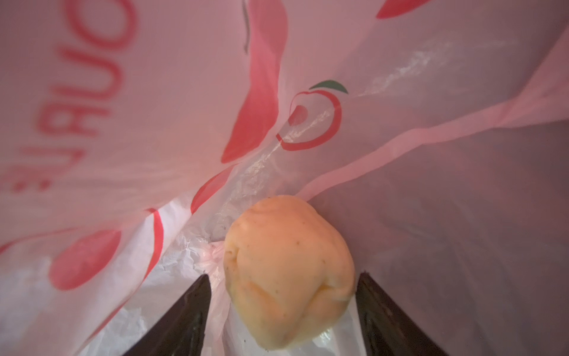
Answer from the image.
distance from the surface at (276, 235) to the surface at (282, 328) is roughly 3.4cm
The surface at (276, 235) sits 8.9cm from the camera.
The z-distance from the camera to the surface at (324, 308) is 8.6cm.
